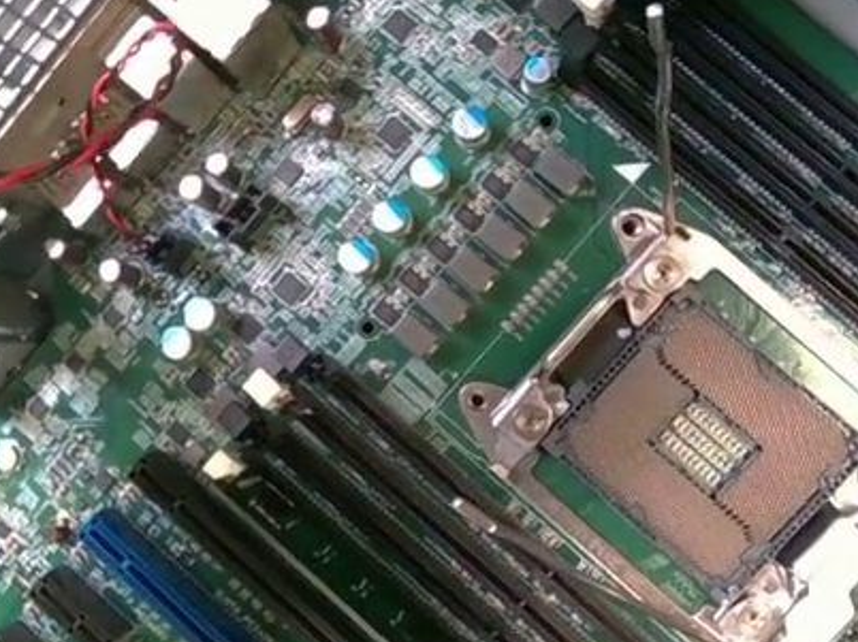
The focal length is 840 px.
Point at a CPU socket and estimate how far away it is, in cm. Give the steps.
Location: (705, 434)
Edge pixels: (604, 570), (824, 323)
Size in pixels = sqrt((824 - 604)**2 + (570 - 323)**2) = 331 px
Actual size ~ 7.9 cm
Distance from the camera = focal length * actual size / size in pixels = 840 * 7.9 / 331 = 20.0 cm
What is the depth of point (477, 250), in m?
0.206
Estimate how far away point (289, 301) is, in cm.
21.2
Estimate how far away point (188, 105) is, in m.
0.199
